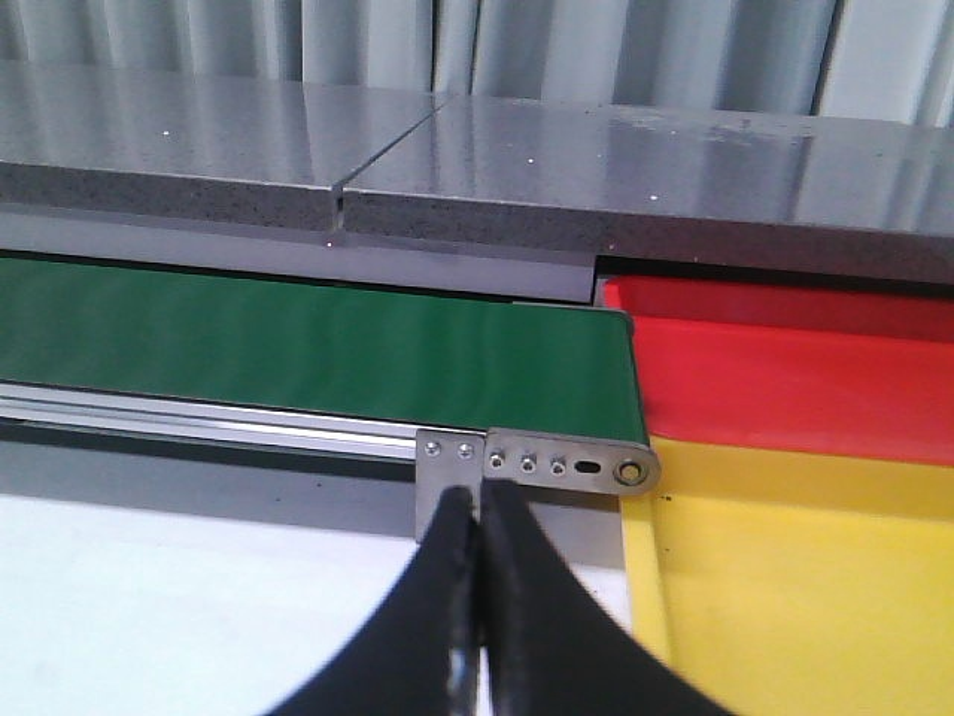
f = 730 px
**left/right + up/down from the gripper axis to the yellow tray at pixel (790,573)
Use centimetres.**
Right by 15.0 centimetres / down by 16.1 centimetres.

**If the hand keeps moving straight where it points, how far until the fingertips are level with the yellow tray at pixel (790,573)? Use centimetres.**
20.1 centimetres.

